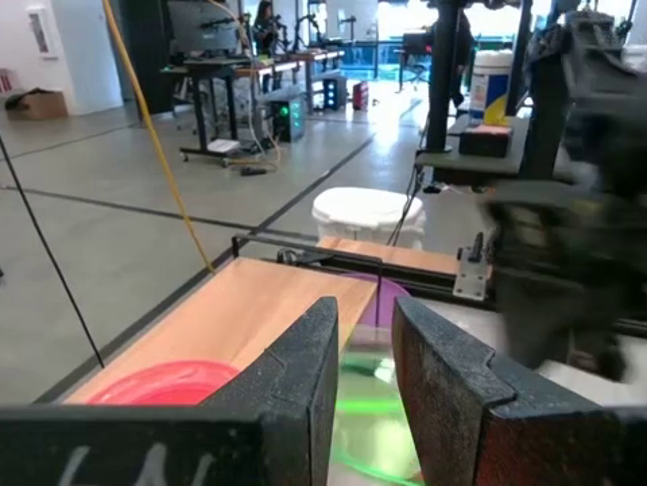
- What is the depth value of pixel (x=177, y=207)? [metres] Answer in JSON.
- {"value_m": 3.36}
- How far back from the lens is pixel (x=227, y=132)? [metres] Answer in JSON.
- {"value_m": 4.77}
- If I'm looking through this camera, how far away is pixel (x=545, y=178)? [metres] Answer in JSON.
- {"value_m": 0.63}
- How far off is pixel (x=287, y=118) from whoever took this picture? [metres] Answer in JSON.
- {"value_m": 5.04}
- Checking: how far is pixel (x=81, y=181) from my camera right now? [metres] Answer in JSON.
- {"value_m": 3.93}
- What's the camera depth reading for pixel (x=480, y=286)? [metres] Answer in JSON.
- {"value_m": 0.76}
